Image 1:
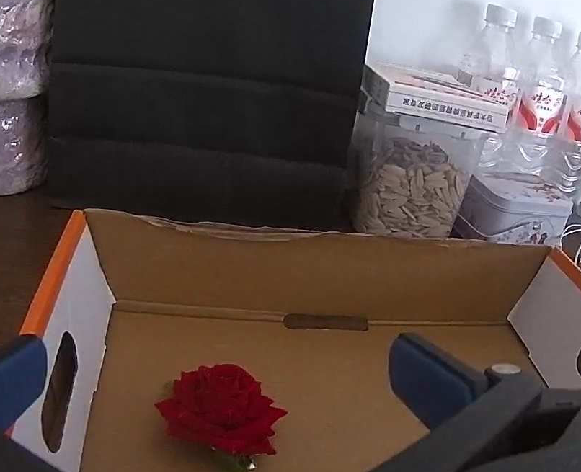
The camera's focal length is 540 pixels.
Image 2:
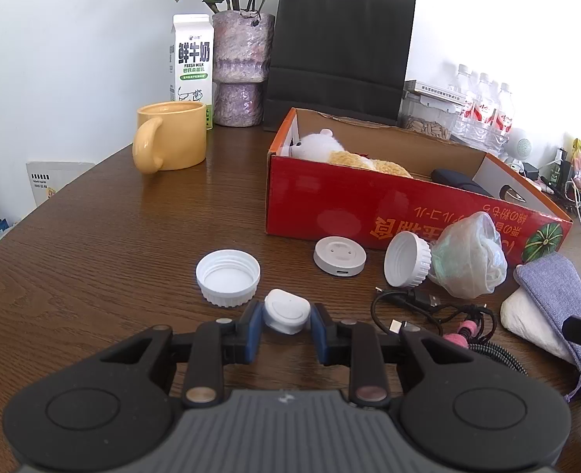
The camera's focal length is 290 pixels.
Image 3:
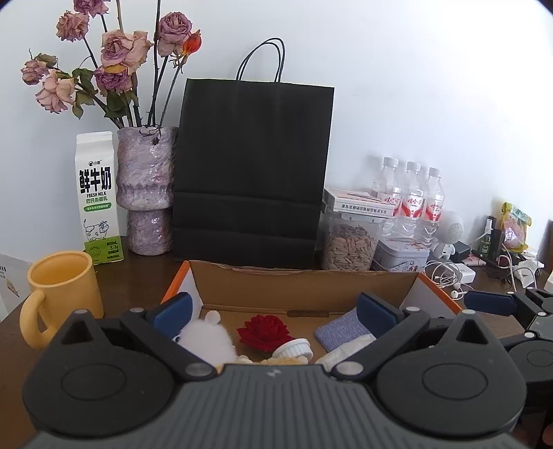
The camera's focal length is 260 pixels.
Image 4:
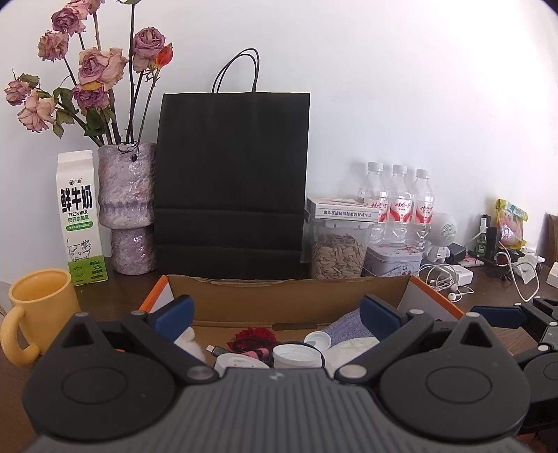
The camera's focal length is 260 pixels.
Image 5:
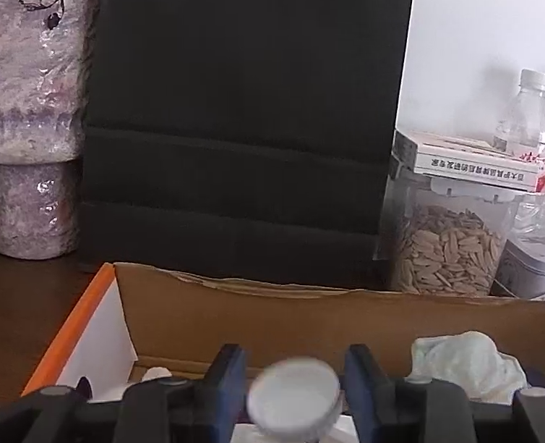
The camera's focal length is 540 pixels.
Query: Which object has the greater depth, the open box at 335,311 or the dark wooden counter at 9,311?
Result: The dark wooden counter
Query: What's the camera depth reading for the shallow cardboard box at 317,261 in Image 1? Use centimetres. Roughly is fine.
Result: Around 34 cm
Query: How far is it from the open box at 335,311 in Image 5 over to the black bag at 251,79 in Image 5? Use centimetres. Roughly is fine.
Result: Around 20 cm
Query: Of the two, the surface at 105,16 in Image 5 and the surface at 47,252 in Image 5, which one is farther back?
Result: The surface at 47,252 in Image 5
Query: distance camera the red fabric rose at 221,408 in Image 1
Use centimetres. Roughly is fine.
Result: Around 24 cm
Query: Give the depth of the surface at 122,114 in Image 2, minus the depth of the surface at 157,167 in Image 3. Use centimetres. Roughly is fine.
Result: 25 cm
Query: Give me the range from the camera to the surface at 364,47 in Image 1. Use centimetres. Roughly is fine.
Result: Around 40 cm
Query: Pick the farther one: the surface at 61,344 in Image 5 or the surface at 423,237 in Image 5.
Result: The surface at 423,237 in Image 5
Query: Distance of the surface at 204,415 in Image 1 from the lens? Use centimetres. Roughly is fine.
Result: Around 24 cm
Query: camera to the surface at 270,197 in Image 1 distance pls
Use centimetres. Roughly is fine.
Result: Around 46 cm
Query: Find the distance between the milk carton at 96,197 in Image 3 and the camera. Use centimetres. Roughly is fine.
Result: Around 36 cm
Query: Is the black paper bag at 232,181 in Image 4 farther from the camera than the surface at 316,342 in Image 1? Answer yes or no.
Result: Yes
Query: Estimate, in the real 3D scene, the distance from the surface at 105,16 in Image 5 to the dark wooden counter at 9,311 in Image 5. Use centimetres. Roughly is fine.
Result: Around 25 cm
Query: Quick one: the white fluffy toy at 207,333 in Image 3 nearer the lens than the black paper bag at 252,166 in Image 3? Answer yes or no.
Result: Yes
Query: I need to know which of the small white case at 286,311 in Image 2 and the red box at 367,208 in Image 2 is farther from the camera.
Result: The red box
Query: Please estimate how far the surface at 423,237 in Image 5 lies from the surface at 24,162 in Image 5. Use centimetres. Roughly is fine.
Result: Around 35 cm
